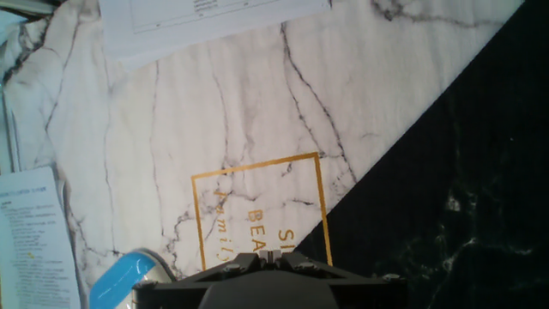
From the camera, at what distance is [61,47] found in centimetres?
55.8

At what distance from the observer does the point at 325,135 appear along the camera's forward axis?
0.411 m

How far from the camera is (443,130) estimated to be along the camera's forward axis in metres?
0.364

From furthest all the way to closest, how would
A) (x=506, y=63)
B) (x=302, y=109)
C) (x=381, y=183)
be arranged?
(x=302, y=109) > (x=381, y=183) > (x=506, y=63)

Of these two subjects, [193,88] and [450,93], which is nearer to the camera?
[450,93]

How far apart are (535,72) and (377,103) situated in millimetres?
134

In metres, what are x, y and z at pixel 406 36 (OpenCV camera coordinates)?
(0.123, -0.109, 0.370)

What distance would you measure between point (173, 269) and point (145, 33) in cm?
30.8

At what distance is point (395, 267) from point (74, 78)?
0.492 metres

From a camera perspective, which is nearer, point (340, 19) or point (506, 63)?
point (506, 63)

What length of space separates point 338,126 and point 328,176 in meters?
0.054

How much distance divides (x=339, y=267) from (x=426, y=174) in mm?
135

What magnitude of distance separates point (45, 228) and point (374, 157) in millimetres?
522

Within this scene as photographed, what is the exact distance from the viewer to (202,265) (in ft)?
1.622

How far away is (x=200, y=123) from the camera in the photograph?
47.5cm

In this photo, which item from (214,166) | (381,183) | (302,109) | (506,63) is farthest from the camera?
(214,166)

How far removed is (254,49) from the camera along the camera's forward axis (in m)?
0.436

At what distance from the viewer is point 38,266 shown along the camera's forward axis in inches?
24.76

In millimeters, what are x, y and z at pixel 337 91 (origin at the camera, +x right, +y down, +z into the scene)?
(63, -61, 401)

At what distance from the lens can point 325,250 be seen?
42.2 cm

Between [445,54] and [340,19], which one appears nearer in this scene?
[445,54]

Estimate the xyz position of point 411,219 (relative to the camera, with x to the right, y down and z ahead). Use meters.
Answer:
(0.132, 0.067, 0.382)

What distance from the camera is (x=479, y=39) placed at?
34.5 centimetres
